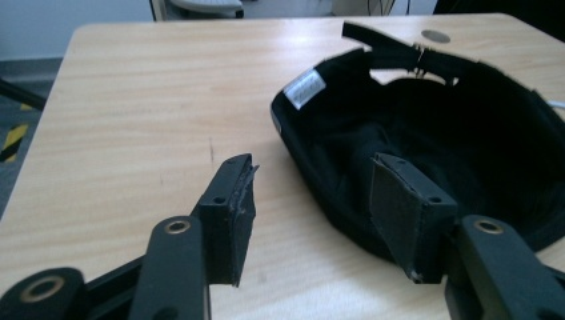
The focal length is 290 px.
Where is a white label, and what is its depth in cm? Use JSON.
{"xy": [308, 83], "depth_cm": 23.3}
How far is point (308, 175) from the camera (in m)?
0.209
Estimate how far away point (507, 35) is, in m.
0.515
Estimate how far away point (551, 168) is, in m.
0.212
